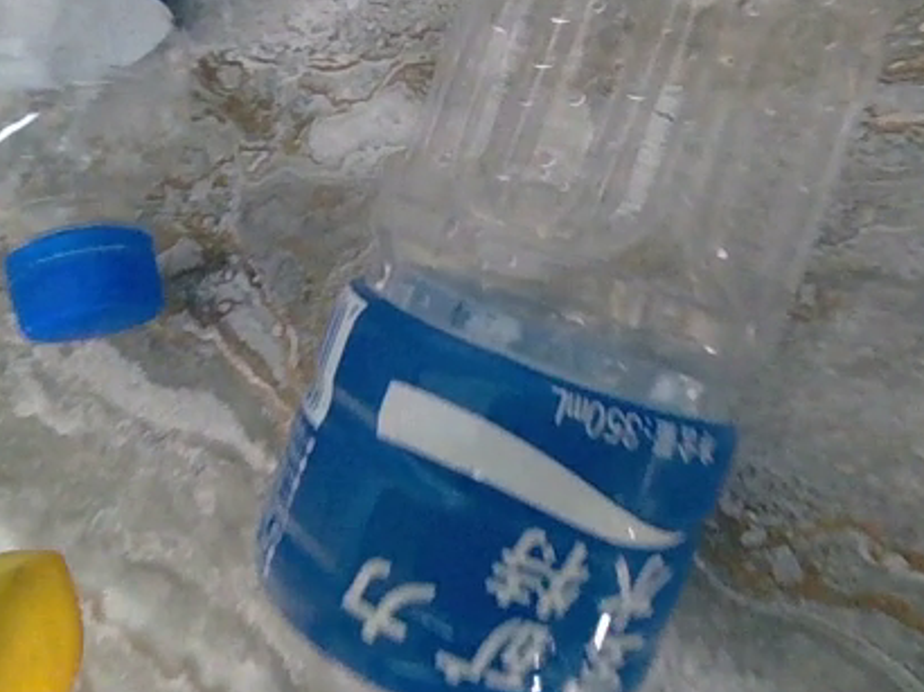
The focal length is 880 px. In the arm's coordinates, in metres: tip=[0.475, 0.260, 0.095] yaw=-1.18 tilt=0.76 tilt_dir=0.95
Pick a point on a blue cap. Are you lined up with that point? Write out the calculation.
Blue cap: at (84, 280)
Going straight down, the gripper lands at: (563, 570)
Gap right in the image ≈ -0.112 m
Gap up in the image ≈ 0.048 m
Image right, in the arm's axes = (cos(yaw), sin(yaw)) = (cos(-1.18), sin(-1.18)) = (0.381, -0.925)
Image up, in the arm's axes = (-sin(yaw), cos(yaw)) = (0.925, 0.381)
Move = gap right · image right + gap up · image up = -0.112 · (0.381, -0.925) + 0.048 · (0.925, 0.381) = (0.002, 0.122) m
Goal = tip + move = (0.475, 0.260) + (0.002, 0.122) = (0.477, 0.382) m
Length of the move = √(0.002² + 0.122²) = 0.122 m
Lined up (within 0.02 m)? 0.122 ≥ 0.02, so no
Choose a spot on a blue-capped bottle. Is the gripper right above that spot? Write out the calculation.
Blue-capped bottle: at (34, 111)
Going straight down, the gripper lands at: (563, 570)
Gap right in the image ≈ -0.126 m
Gap up in the image ≈ 0.085 m
Image right, in the arm's axes = (cos(yaw), sin(yaw)) = (cos(-1.18), sin(-1.18)) = (0.381, -0.925)
Image up, in the arm's axes = (-sin(yaw), cos(yaw)) = (0.925, 0.381)
Move = gap right · image right + gap up · image up = -0.126 · (0.381, -0.925) + 0.085 · (0.925, 0.381) = (0.031, 0.149) m
Goal = tip + move = (0.475, 0.260) + (0.031, 0.149) = (0.506, 0.409) m
Length of the move = √(0.031² + 0.149²) = 0.152 m
Lined up (within 0.02 m)? 0.152 ≥ 0.02, so no
